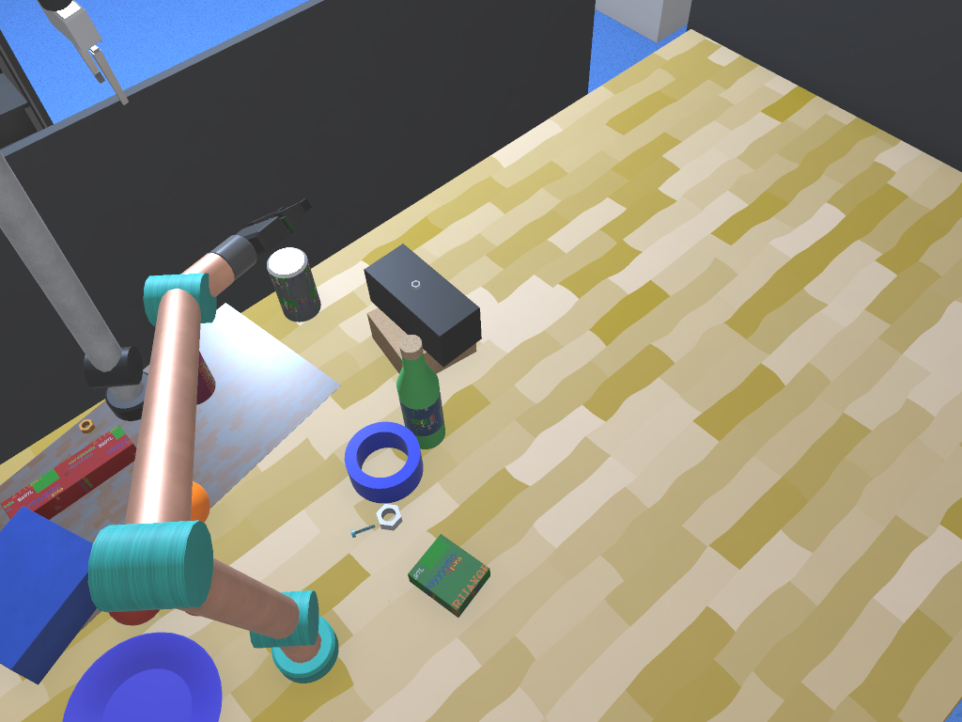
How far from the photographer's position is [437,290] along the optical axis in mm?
1247

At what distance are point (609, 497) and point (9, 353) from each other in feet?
3.704

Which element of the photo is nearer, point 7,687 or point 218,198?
point 7,687

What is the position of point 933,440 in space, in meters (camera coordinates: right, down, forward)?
(0.679, 0.119, 1.235)

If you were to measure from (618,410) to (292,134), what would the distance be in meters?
0.886

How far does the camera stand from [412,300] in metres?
1.238

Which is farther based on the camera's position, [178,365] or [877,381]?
[877,381]

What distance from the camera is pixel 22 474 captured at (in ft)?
4.118

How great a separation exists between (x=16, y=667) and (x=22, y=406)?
73.9 cm

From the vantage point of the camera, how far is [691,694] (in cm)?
103.9

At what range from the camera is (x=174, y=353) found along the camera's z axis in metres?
0.846

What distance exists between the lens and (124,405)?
1.279 meters

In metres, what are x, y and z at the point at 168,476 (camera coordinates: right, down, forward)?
(-0.254, 0.094, 0.669)

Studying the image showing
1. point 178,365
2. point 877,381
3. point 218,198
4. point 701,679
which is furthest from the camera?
point 218,198

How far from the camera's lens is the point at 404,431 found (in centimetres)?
122.0

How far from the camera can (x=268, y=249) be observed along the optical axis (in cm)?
107.1

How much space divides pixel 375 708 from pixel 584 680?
0.269 metres
